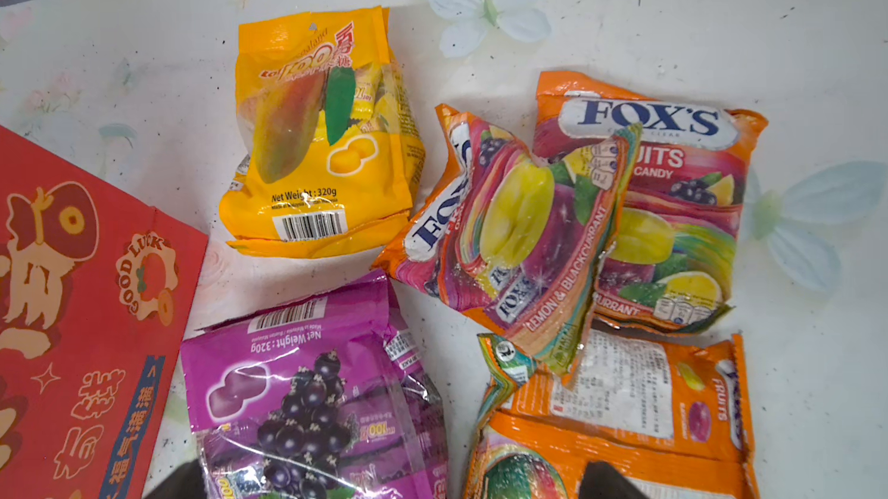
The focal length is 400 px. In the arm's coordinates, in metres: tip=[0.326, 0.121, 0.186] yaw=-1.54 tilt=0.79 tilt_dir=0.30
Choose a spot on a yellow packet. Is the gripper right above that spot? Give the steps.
Yellow packet: pixel (318, 196)
Where the gripper would land: (458, 420)
Gap right in the picture ≈ -0.077 m
Gap up in the picture ≈ 0.128 m
Picture right, in the arm's axes = (cos(yaw), sin(yaw)) = (cos(-1.54), sin(-1.54)) = (0.031, -1.000)
Picture up, in the arm's axes = (-sin(yaw), cos(yaw)) = (1.000, 0.031)
Move = gap right × picture right + gap up × picture up = -0.077 × (0.031, -1.000) + 0.128 × (1.000, 0.031) = (0.126, 0.081) m
Target = tip + move = (0.326, 0.121) + (0.126, 0.081) = (0.452, 0.202) m
Distance to move = √(0.126² + 0.081²) = 0.150 m
Lined up (within 0.02 m)? 0.150 ≥ 0.02, so no
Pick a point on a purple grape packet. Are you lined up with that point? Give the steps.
Purple grape packet: pixel (314, 402)
Where the gripper would land: (458, 420)
Gap right in the picture ≈ -0.075 m
Gap up in the picture ≈ 0.012 m
Picture right, in the arm's axes = (cos(yaw), sin(yaw)) = (cos(-1.54), sin(-1.54)) = (0.031, -1.000)
Picture up, in the arm's axes = (-sin(yaw), cos(yaw)) = (1.000, 0.031)
Move = gap right × picture right + gap up × picture up = -0.075 × (0.031, -1.000) + 0.012 × (1.000, 0.031) = (0.010, 0.075) m
Target = tip + move = (0.326, 0.121) + (0.010, 0.075) = (0.336, 0.196) m
Distance to move = √(0.010² + 0.075²) = 0.076 m
Lined up (within 0.02 m)? 0.076 ≥ 0.02, so no
